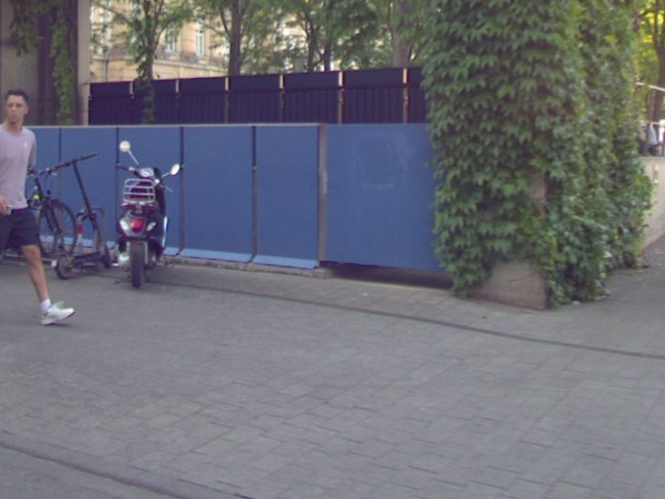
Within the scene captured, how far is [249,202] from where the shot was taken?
999 centimetres

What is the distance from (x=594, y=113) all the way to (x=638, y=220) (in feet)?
6.55

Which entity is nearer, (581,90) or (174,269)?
(581,90)

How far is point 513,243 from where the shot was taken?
8.48 meters

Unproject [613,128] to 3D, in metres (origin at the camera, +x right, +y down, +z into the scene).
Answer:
(2.71, -1.18, 9.41)

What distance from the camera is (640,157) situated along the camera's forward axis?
35.2ft

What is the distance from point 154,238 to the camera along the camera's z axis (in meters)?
8.68

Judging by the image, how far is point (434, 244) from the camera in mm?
9053

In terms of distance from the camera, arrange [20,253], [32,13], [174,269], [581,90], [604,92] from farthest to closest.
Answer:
1. [32,13]
2. [174,269]
3. [604,92]
4. [581,90]
5. [20,253]

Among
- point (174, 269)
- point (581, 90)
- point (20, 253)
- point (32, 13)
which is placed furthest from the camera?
point (32, 13)

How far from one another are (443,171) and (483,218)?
23.0 inches

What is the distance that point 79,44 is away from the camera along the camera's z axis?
1567 centimetres

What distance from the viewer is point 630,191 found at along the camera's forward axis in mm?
10453

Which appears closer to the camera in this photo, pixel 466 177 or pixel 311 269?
pixel 466 177

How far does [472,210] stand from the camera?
342 inches

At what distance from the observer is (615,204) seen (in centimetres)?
964

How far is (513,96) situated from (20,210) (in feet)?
14.6

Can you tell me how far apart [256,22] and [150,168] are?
39.4m

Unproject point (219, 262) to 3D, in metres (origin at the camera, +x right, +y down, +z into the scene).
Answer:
(-1.27, 0.15, 10.12)

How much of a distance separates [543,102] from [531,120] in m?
0.21

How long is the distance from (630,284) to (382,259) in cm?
247

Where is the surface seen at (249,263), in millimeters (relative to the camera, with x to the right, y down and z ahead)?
(-913, 148, 9989)

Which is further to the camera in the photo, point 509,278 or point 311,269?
point 311,269
